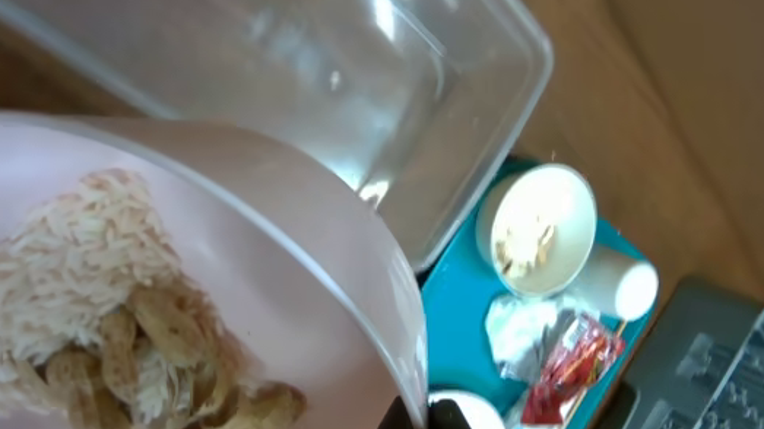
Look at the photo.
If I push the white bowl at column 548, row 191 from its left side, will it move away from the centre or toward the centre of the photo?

Away from the centre

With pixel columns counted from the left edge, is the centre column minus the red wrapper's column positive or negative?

Negative

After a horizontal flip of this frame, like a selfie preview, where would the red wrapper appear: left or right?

Left

